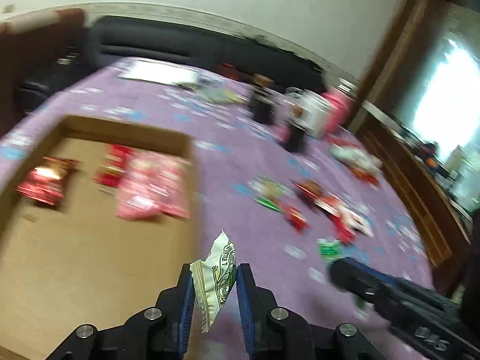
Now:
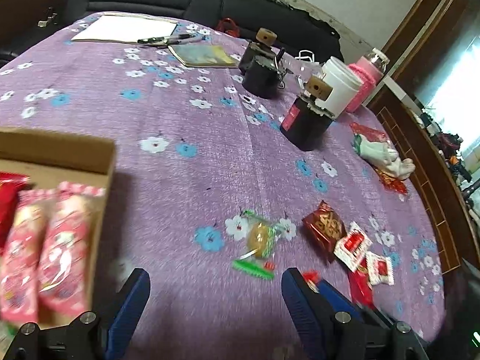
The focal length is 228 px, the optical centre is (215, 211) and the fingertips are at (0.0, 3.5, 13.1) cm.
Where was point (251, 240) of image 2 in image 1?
[266, 191]
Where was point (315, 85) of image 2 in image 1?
[297, 111]
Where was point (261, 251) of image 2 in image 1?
[272, 196]
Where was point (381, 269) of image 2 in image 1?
[356, 220]
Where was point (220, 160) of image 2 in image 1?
[242, 155]
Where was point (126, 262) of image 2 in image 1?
[201, 194]
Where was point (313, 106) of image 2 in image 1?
[297, 125]
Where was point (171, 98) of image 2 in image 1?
[206, 122]
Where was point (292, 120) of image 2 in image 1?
[284, 135]
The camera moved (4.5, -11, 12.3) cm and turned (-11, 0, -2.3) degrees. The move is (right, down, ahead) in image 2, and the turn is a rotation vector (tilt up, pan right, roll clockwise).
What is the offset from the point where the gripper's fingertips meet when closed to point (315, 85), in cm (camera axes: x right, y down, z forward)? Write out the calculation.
In image 1: (297, 111)
Lens distortion: too large to triangulate
Estimated depth ≈ 22.8 cm
Right of the camera ≈ 12.3 cm
Down from the camera ≈ -15.5 cm
Offset = (right, down, depth) - fingertips = (12.3, -15.5, 22.8) - (0.0, 3.5, 13.1) = (12.3, -19.0, 9.7) cm
Between the fingers? no
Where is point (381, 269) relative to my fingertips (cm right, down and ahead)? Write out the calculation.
In image 1: (356, 220)
Lens distortion: too large to triangulate
Estimated depth ≈ 20.7 cm
Right of the camera ≈ 19.4 cm
Down from the camera ≈ 6.8 cm
Offset = (right, down, depth) - fingertips = (19.4, 6.8, 20.7) - (0.0, 3.5, 13.1) = (19.4, 3.3, 7.6) cm
Between the fingers? no
